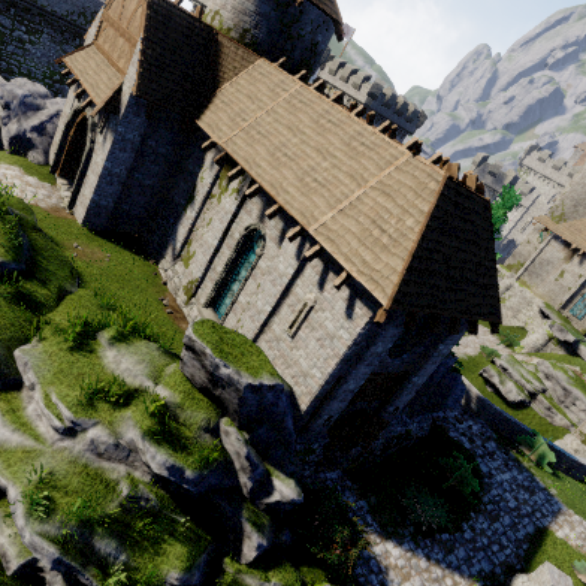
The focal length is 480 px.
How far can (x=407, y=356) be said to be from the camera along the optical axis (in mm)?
15933

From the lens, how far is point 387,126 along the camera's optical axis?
15.4m

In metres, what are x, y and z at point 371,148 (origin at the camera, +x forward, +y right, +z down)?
(14.85, 2.41, -4.46)

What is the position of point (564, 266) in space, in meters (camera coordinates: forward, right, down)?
(45.25, 25.37, -2.45)

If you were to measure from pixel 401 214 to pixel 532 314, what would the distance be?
3826 centimetres

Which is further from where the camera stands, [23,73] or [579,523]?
[23,73]

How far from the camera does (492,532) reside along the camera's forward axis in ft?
61.8

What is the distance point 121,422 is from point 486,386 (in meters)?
28.9

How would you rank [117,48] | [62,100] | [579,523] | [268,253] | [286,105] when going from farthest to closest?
[62,100] > [579,523] > [117,48] > [286,105] > [268,253]

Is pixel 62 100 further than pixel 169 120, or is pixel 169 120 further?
pixel 62 100

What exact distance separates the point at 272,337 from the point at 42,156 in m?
15.9

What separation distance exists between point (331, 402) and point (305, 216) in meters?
5.62

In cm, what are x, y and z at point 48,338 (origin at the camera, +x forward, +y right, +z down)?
(1272, -657, 122)

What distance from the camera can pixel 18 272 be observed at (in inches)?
548

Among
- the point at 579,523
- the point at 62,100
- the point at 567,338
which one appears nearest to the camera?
the point at 579,523

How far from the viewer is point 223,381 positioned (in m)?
11.8

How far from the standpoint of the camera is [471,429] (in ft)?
74.9

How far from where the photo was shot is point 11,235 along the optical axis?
47.0ft

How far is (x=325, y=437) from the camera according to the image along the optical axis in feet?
51.2

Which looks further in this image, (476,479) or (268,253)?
(476,479)

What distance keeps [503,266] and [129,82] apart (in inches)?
1772

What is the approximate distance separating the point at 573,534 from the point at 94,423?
64.6ft

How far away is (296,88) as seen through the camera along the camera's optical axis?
17653 millimetres
